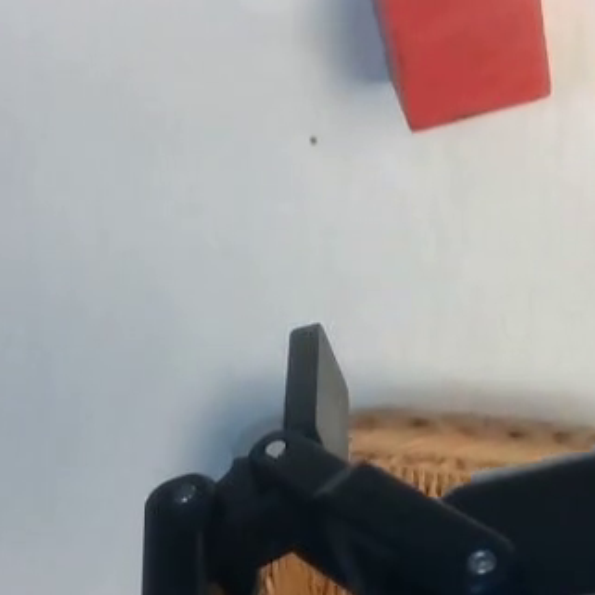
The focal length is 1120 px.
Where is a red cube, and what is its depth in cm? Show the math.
Location: (466, 49)
Endpoints: (390, 62), (544, 40)
Size in the image = sqrt((544 - 390)**2 + (62 - 40)**2) = 156 px
Physical size ~ 4.9 cm
Distance from the camera = focal length * physical size / size in the image = 1120 * 4.9 / 156 = 35.2 cm
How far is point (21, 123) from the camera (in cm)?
41.2
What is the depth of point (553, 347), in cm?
48.2
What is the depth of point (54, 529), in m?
0.517
